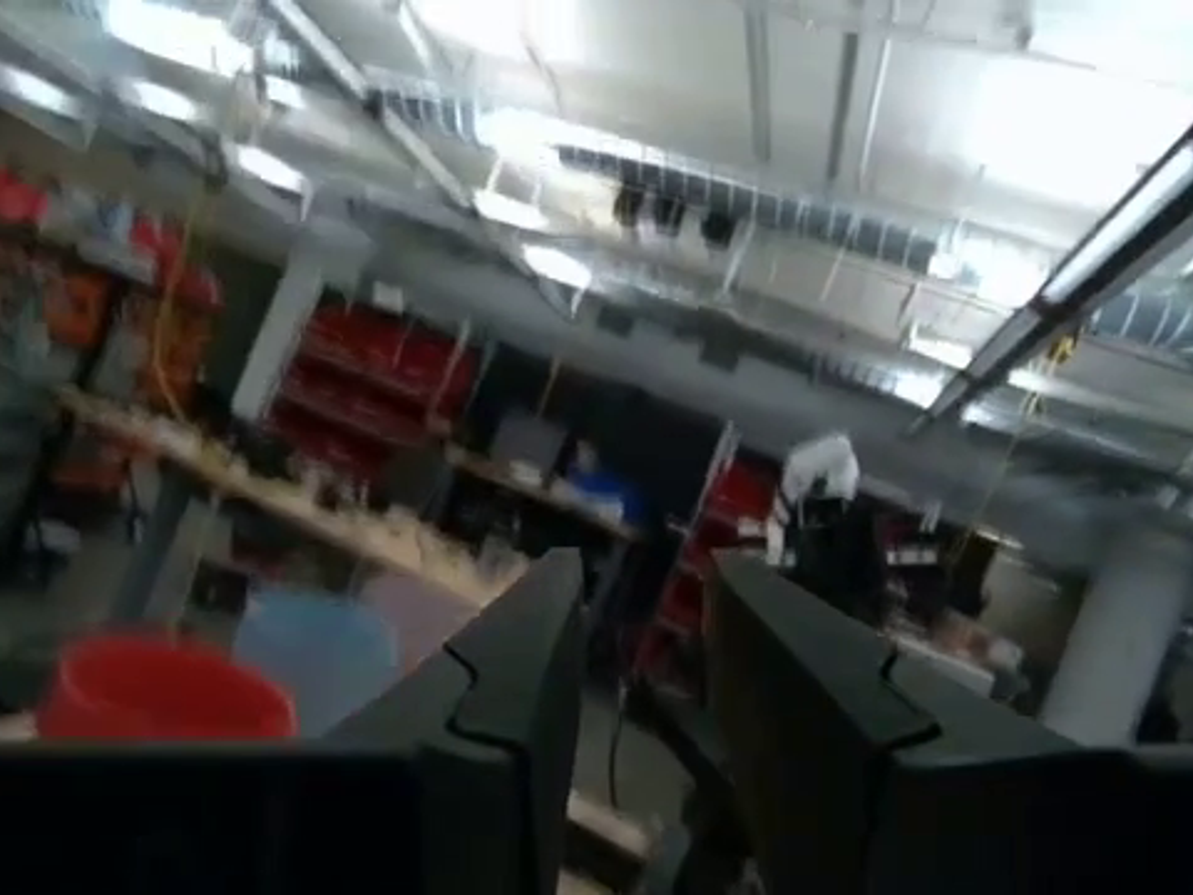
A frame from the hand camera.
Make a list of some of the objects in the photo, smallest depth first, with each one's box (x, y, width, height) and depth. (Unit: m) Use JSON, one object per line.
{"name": "red bucket", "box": [37, 634, 259, 107], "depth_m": 0.314}
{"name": "light blue bucket", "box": [234, 587, 166, 151], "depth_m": 0.387}
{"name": "long wooden workbench", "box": [60, 390, 464, 217], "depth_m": 2.881}
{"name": "ceiling light", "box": [263, 77, 45, 32], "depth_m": 3.690}
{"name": "ceiling light", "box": [124, 80, 77, 42], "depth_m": 3.914}
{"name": "ceiling light", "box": [475, 189, 74, 42], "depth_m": 3.984}
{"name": "ceiling light", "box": [905, 328, 69, 42], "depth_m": 4.134}
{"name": "ceiling light", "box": [234, 144, 74, 50], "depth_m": 4.349}
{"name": "ceiling light", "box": [522, 246, 72, 45], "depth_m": 4.797}
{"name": "white cylindrical column", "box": [231, 231, 139, 189], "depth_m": 4.891}
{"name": "red storage shelf", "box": [271, 306, 206, 171], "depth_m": 4.918}

